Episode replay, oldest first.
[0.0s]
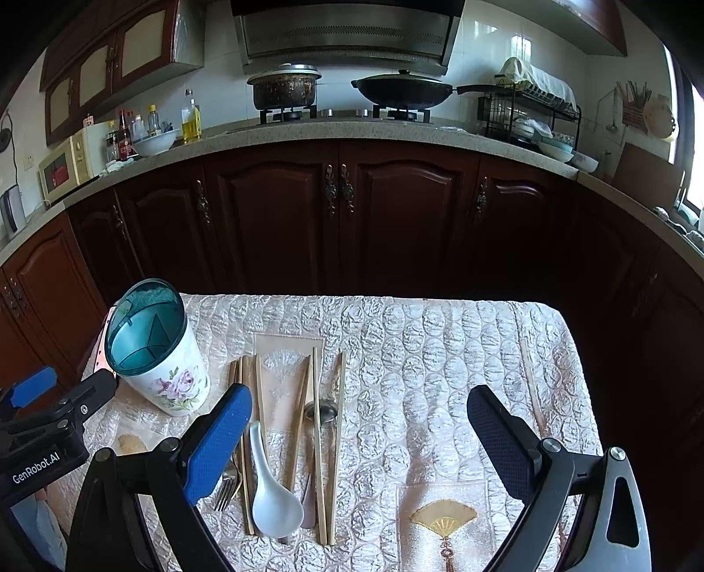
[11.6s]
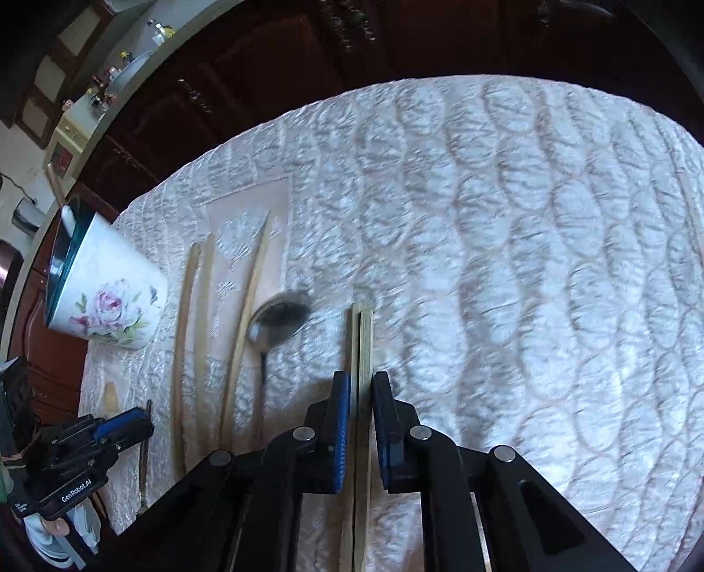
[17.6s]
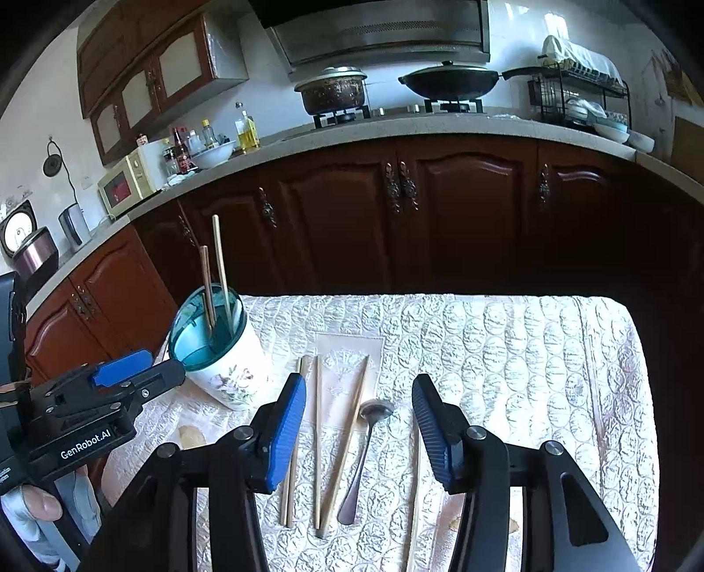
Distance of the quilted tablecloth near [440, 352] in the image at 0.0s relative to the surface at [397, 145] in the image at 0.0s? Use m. 0.562 m.
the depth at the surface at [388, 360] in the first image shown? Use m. 0.350 m.
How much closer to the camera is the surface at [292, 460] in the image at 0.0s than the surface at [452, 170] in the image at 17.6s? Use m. 0.360 m.
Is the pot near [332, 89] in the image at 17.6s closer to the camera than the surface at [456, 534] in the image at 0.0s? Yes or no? No.
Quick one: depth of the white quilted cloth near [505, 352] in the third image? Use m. 0.304 m.
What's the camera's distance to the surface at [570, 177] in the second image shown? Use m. 0.100 m.
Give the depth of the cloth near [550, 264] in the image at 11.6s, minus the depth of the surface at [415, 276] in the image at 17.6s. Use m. -0.768 m.
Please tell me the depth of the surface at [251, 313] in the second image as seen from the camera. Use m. 0.163 m.
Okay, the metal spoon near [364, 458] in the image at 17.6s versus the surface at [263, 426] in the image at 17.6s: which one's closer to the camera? The surface at [263, 426] in the image at 17.6s.
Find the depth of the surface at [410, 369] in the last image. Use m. 0.337 m.
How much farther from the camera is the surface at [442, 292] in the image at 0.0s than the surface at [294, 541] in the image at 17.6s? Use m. 0.738 m.
